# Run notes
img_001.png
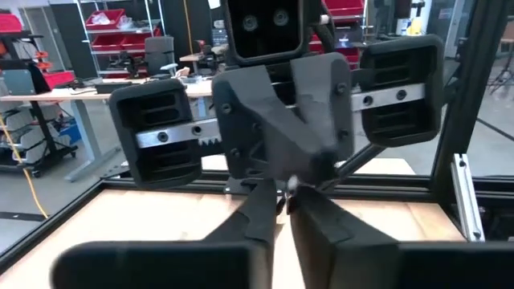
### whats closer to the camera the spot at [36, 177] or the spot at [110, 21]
the spot at [36, 177]

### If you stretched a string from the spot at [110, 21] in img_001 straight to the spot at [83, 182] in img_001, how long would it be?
328 cm

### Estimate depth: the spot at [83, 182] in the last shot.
233 cm

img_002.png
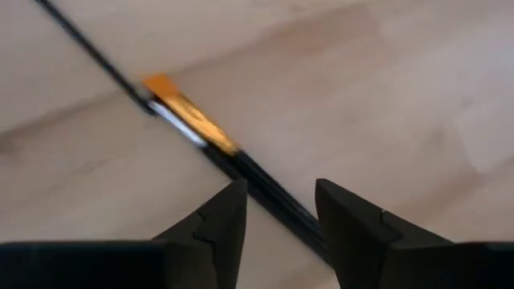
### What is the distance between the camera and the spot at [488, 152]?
17 cm

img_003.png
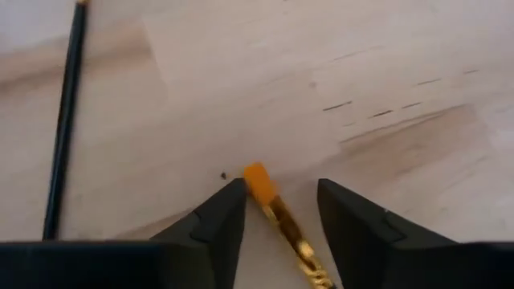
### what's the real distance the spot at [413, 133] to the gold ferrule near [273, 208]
8 cm

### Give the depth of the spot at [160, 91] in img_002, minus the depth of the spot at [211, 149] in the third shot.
2 cm

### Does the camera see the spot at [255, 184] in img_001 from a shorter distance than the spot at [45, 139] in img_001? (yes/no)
yes

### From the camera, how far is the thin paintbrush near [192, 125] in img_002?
13 cm

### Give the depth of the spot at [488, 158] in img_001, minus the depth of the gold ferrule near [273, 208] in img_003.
224 cm

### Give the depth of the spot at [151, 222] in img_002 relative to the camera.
13 cm

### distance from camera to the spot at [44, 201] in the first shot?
210 cm

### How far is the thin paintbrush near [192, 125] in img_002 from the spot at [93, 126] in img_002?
5 cm

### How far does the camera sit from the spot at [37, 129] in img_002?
12 cm

